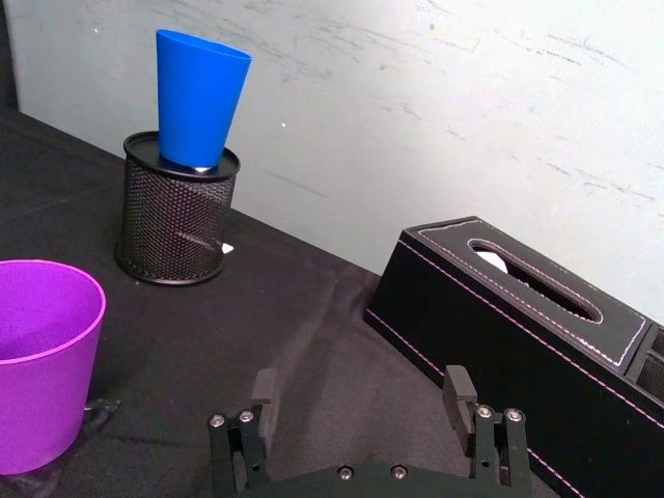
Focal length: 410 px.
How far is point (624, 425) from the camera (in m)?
0.23
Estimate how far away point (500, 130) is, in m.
0.58
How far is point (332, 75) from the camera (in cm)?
63.3
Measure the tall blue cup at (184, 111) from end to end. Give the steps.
Physical span ≈ 9.4 cm
Opposite edges: (170, 160), (206, 39)
Apparent span = √((206 − 170)² + (160 − 39)²) = 126 px
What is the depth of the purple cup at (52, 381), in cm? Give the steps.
Physical span ≈ 9.3 cm
Opposite edges: (52, 261), (52, 460)
Apparent span = 460 − 261 = 199 px
Depth = focal length × physical span ÷ apparent span = 410 × 9.3 ÷ 199 = 19.2 cm
